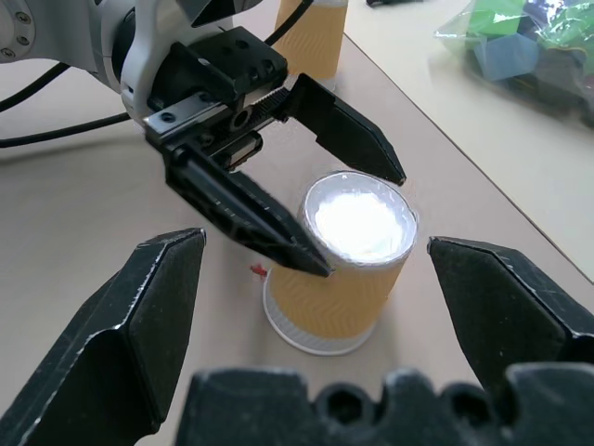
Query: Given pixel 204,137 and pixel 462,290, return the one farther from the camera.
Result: pixel 204,137
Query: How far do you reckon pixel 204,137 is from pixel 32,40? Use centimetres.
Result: 10.6
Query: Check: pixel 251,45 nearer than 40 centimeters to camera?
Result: yes
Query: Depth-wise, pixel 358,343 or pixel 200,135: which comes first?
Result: pixel 200,135
